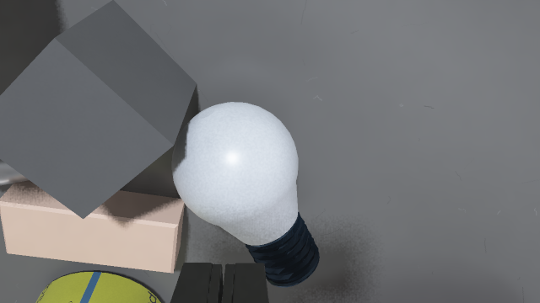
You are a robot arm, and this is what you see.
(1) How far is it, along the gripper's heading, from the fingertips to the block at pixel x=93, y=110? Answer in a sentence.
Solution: Only counting the approach direction, the block at pixel x=93, y=110 is forward of the fingertip plane by 0.025 meters.
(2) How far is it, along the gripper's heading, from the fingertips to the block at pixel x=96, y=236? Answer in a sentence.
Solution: Only counting the approach direction, the block at pixel x=96, y=236 is forward of the fingertip plane by 0.052 meters.
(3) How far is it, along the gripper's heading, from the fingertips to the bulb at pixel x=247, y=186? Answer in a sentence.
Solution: Only counting the approach direction, the bulb at pixel x=247, y=186 is forward of the fingertip plane by 0.029 meters.
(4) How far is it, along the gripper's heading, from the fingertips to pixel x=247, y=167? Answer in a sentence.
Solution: Only counting the approach direction, pixel x=247, y=167 is forward of the fingertip plane by 0.031 meters.
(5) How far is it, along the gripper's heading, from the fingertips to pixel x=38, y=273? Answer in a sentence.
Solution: Only counting the approach direction, pixel x=38, y=273 is forward of the fingertip plane by 0.071 meters.
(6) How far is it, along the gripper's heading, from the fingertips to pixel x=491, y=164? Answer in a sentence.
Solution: Only counting the approach direction, pixel x=491, y=164 is forward of the fingertip plane by 0.073 meters.
